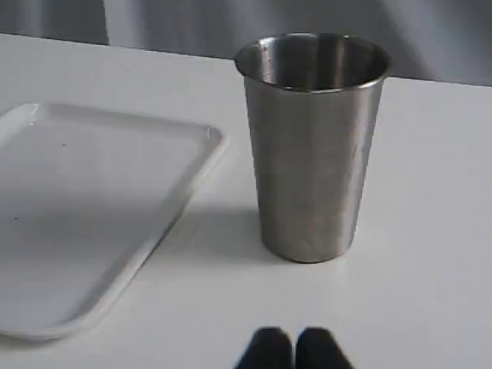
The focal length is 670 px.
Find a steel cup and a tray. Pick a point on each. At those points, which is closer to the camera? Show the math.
Steel cup: at (309, 143), depth: about 37.0 cm
Tray: at (7, 214), depth: about 45.7 cm
Depths: 37.0 < 45.7
Closer to the camera: steel cup
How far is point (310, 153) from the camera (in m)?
0.37
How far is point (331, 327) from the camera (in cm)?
37.8
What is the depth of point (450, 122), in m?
0.60
